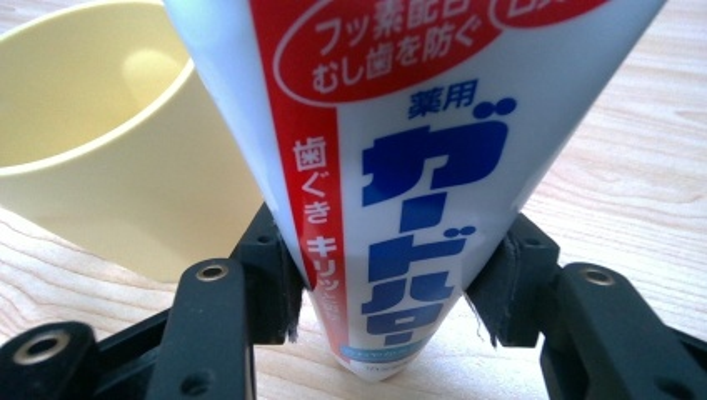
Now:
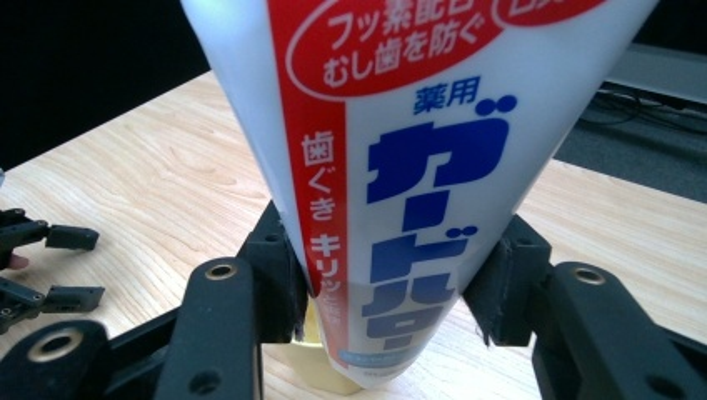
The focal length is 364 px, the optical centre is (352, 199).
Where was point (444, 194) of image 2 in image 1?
on the gripper
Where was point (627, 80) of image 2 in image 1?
out of view
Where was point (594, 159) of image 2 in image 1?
hidden
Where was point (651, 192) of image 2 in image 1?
out of view
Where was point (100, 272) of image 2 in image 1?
out of view
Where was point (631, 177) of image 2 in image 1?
hidden
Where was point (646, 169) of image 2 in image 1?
hidden
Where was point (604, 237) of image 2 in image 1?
hidden
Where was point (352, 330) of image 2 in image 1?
moved
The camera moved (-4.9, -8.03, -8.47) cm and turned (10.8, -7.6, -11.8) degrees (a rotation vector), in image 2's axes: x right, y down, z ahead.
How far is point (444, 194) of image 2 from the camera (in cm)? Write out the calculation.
Match in image 1: it moves with the camera, so can't triangulate
Estimated depth ≈ 5.8 cm
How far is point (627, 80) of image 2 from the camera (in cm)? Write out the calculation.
Match in image 1: out of view, so can't triangulate
Estimated depth ≈ 146.3 cm
